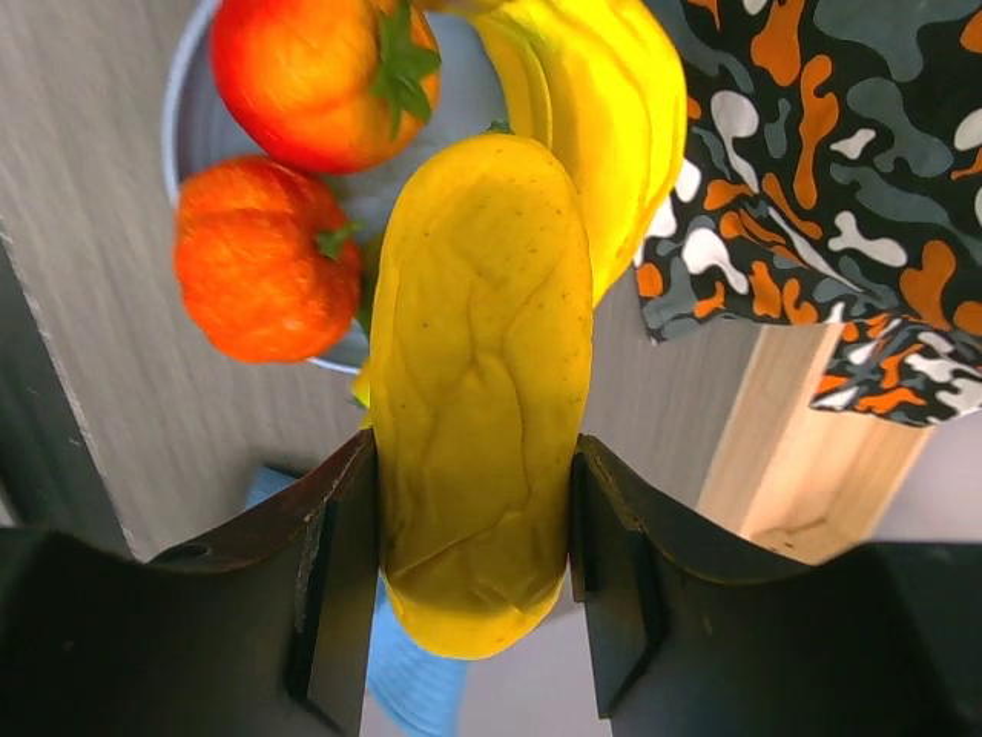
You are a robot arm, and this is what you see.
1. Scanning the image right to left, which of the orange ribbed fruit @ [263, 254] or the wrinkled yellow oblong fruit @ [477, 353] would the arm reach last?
The orange ribbed fruit.
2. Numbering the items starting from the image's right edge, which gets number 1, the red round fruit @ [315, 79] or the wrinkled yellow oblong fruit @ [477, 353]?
The wrinkled yellow oblong fruit.
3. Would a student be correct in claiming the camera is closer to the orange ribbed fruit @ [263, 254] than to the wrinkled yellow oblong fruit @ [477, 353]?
No.
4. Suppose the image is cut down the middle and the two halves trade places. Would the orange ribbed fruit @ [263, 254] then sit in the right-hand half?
Yes.
